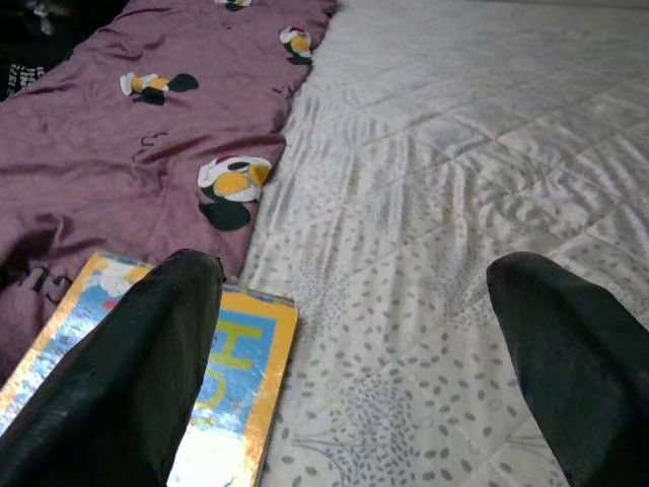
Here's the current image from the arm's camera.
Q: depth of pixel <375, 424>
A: approx. 12.1 in
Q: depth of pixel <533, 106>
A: approx. 27.3 in
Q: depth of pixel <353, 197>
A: approx. 19.9 in
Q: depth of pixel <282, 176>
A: approx. 21.3 in
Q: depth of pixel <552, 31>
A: approx. 38.2 in
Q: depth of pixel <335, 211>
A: approx. 19.2 in
